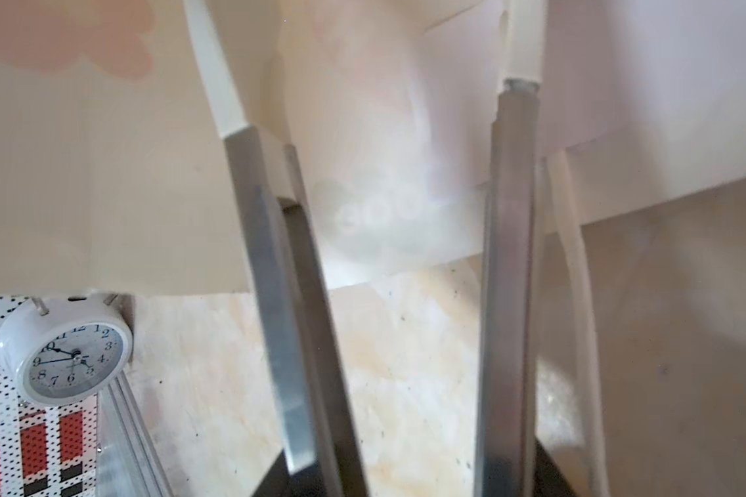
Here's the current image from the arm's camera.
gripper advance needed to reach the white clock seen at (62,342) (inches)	8.3
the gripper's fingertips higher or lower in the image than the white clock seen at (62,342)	lower
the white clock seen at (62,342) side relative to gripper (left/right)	left
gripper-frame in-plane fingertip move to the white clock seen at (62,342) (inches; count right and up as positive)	-10.6, -6.2
